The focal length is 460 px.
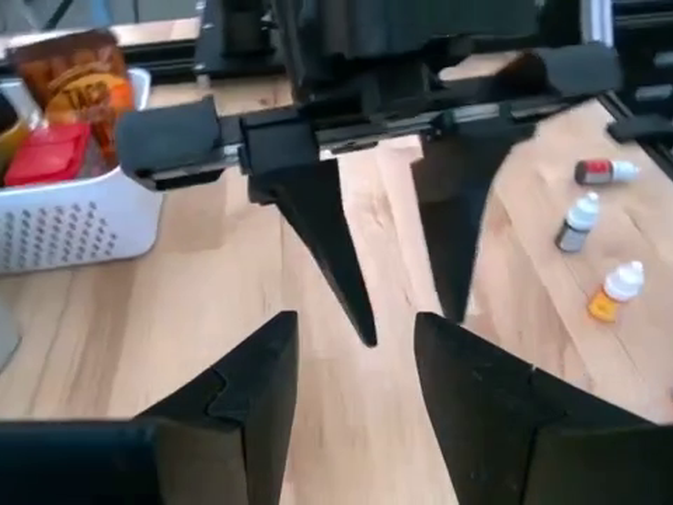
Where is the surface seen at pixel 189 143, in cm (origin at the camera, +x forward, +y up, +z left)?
(14.3, 3.5, 4.7)

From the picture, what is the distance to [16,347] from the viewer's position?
300 millimetres

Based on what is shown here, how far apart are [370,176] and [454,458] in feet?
1.123

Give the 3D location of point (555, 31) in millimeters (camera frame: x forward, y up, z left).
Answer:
(541, 259, -256)

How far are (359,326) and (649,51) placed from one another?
1.978 ft

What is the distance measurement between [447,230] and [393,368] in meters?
0.129

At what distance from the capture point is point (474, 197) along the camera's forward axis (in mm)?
181

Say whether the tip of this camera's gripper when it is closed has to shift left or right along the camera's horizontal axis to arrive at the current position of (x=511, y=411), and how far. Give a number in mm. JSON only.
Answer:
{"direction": "right", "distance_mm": 19}

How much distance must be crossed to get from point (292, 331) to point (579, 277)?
30.2cm

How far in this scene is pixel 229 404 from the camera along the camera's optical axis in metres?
0.063

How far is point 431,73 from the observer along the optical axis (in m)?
0.165

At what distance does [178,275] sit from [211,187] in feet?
0.329

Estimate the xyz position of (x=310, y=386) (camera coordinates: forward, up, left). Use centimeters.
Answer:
(28.1, -8.3, 1.6)

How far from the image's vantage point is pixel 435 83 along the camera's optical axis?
0.174 metres

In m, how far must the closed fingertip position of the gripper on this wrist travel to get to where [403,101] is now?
0.088

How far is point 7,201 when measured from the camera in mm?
280

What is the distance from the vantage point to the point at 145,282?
1.099 ft

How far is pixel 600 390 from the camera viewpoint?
27.7cm

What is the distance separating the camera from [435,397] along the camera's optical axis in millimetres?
92

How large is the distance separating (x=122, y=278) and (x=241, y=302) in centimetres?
9.8

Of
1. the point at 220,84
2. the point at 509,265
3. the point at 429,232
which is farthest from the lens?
the point at 220,84

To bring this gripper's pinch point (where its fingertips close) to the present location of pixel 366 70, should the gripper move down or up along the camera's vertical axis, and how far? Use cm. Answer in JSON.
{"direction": "up", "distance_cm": 8.2}

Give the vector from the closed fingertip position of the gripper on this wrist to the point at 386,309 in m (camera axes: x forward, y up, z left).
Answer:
(0.207, -0.019, -0.029)

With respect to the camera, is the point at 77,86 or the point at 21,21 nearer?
the point at 77,86

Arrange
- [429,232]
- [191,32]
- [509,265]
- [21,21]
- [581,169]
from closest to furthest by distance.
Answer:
[429,232], [509,265], [581,169], [191,32], [21,21]

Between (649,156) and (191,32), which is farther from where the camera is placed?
(191,32)

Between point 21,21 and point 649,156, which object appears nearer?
point 649,156
